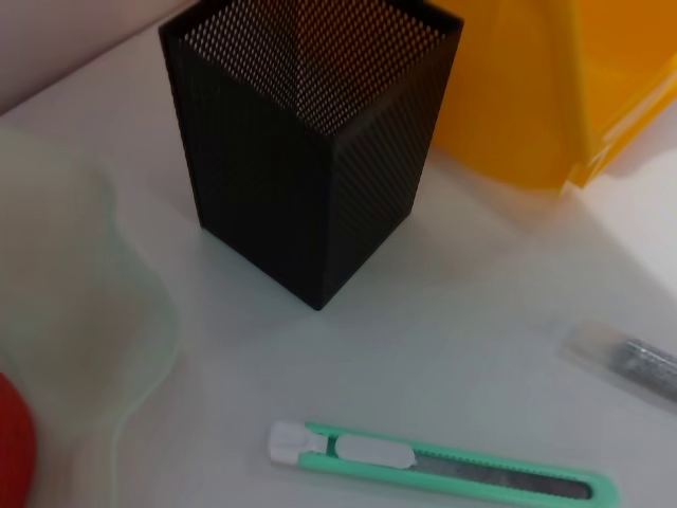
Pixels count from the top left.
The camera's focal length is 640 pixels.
From the viewpoint of this photo, the point at column 311, row 80 is 272 mm away.
Measured from the camera, the point at column 129, row 485 is 231 mm away.
Along the camera's viewing axis, the point at column 344, row 449 is 230 mm out.
The Euclidean distance from the point at column 135, row 334 to the point at column 18, row 291 measures 71 mm.
The distance between the lens and the point at column 18, row 291 is 262 mm.
Looking through the camera, the point at column 326, row 26 is about 251 mm away.
In this image, the depth of the point at column 135, row 334 is roughly 224 mm.
